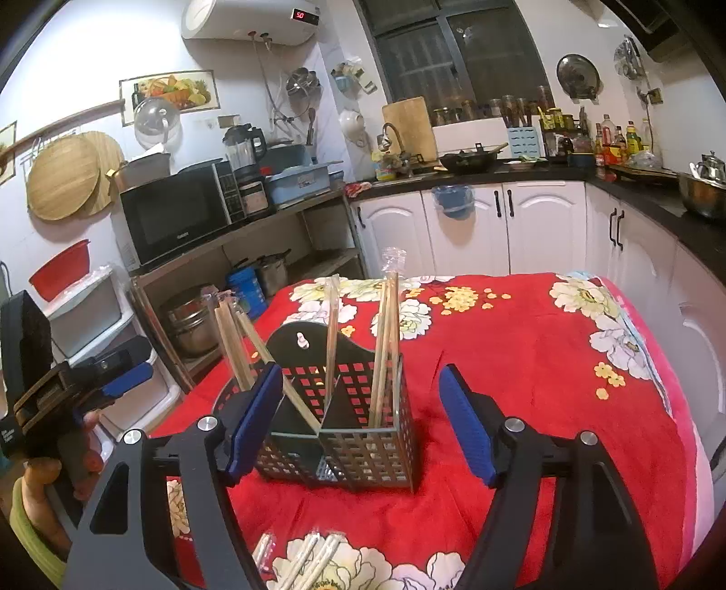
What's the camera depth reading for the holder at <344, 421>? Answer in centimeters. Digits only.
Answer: 24
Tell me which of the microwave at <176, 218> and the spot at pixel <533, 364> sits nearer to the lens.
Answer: spot at pixel <533, 364>
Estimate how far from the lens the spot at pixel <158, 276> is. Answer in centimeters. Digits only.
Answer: 71
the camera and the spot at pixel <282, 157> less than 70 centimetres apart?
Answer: No
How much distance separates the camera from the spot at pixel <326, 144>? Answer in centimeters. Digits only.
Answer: 166
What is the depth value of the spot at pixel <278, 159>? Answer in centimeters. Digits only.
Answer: 131
